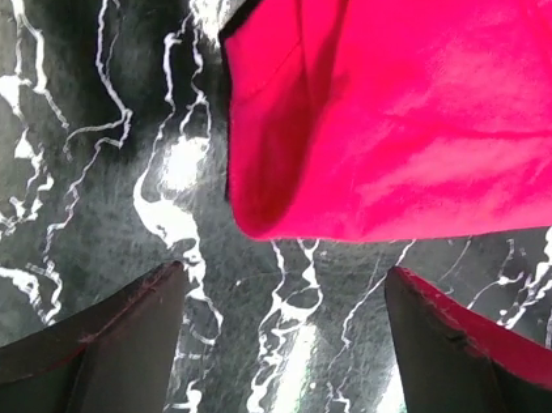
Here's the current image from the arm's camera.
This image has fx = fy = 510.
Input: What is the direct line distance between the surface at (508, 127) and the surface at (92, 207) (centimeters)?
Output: roughly 16.6 cm
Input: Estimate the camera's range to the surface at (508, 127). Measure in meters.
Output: roughly 0.206 m
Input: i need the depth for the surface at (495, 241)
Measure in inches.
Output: roughly 10.3 in
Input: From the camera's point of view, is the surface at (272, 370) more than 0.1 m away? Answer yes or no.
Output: yes
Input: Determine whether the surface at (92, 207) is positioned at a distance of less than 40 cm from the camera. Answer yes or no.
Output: yes
